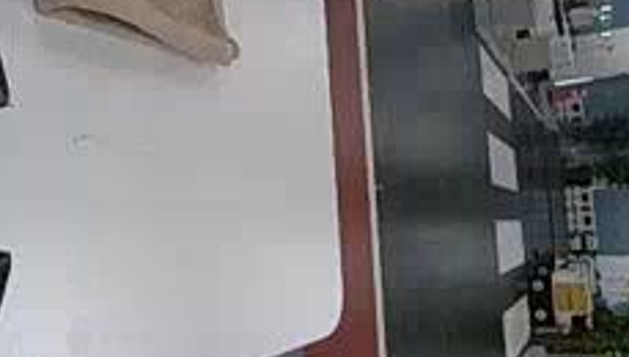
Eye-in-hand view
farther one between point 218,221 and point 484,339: point 484,339
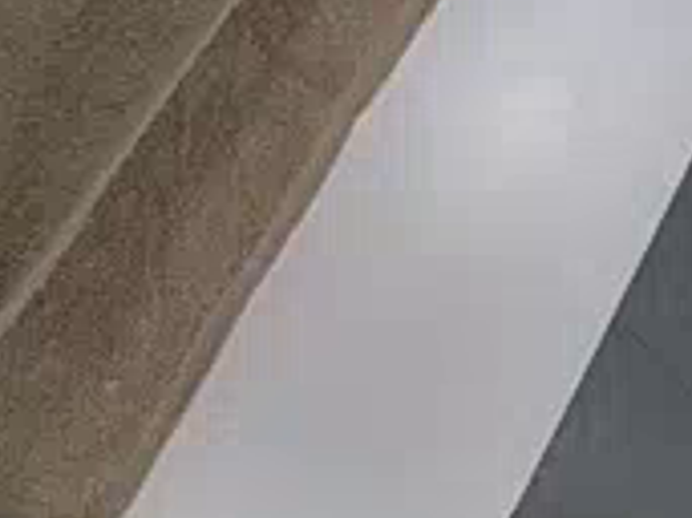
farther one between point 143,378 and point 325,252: point 325,252
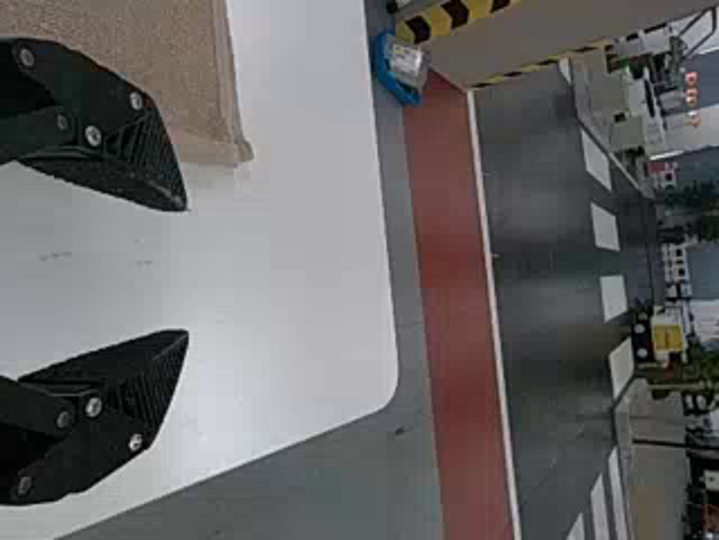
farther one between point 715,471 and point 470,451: point 715,471
